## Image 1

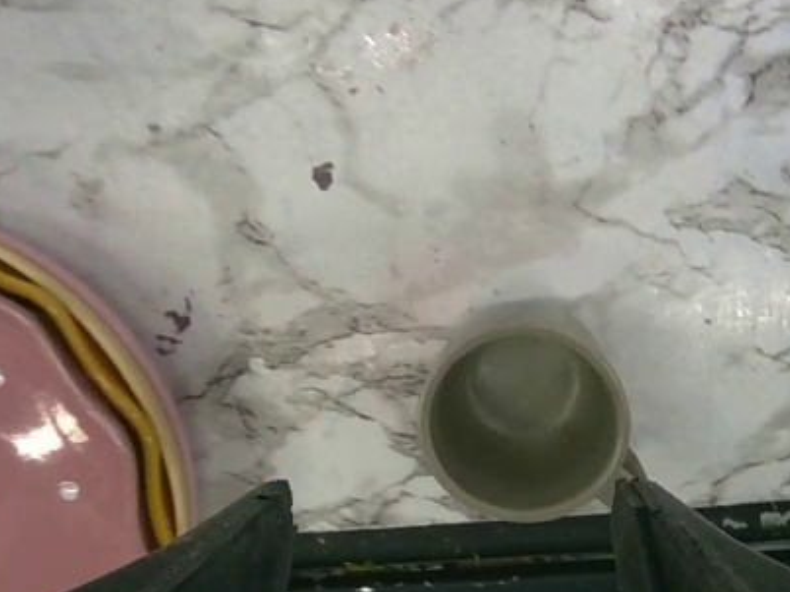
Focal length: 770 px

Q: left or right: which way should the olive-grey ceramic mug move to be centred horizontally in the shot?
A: Left.
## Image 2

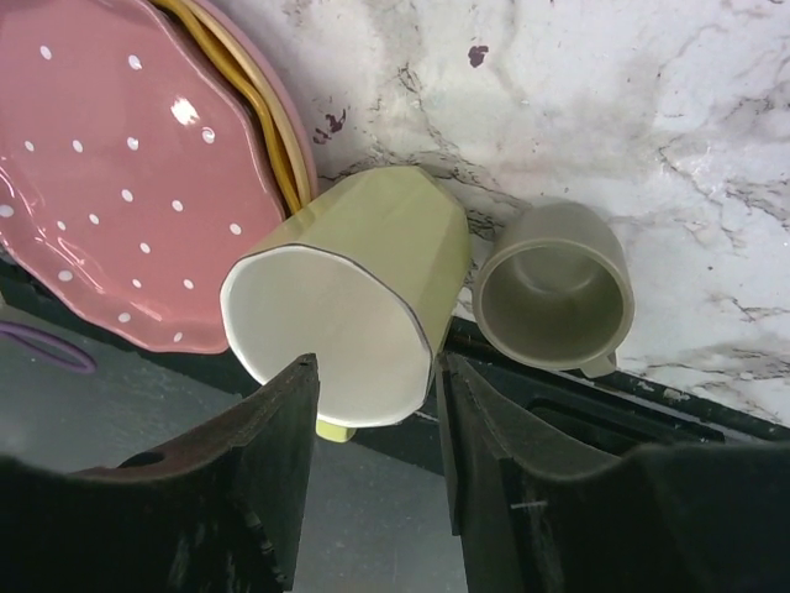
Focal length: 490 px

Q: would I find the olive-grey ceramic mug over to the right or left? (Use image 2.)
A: Right.
